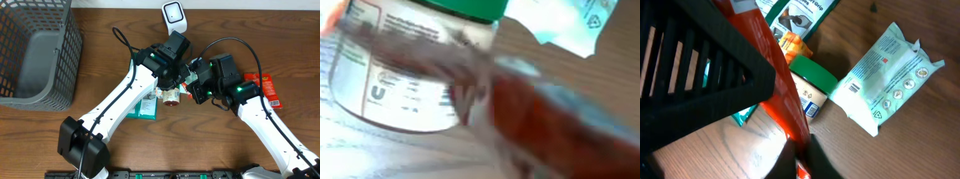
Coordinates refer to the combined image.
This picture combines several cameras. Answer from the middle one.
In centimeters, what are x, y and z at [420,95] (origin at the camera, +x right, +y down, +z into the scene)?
(-2.5, 0.2, 19.0)

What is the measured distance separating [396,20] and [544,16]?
0.093 metres

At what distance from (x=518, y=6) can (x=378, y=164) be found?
134 millimetres

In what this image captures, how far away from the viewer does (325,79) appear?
249 millimetres

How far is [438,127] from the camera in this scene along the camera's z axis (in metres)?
0.203

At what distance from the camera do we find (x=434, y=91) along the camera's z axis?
0.191 m

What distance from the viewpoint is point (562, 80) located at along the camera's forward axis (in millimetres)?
278

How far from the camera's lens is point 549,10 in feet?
0.765

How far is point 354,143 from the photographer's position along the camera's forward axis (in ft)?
0.881

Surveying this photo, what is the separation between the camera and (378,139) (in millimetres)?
270

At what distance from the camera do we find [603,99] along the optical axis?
29.2 centimetres

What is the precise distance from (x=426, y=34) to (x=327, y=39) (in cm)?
8.3

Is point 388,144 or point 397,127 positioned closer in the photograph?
point 397,127

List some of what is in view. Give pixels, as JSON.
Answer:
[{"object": "red packet", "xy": [563, 139]}]

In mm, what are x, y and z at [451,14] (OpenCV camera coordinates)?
(-11, -32, 180)

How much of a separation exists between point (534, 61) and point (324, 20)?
0.426 ft

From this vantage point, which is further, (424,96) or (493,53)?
(493,53)

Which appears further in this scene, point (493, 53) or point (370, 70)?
point (493, 53)
